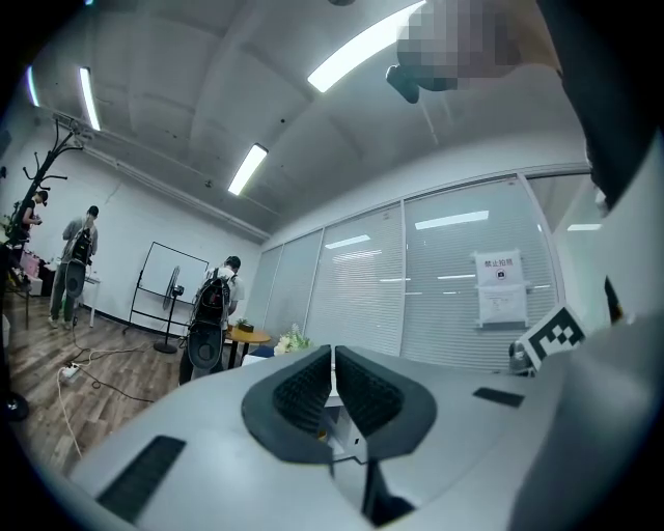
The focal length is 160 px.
Looking through the camera, point 427,323 is about 0.90 metres away.
Of point 320,248 and point 223,259, the camera is farther from point 223,259.
Comparing how far point 243,302 and point 311,200 are from the camera, the nearer is point 311,200.
Looking through the camera, point 431,233 is about 1.05 metres away.
Point 475,308 lies at roughly 0.73 metres from the camera.
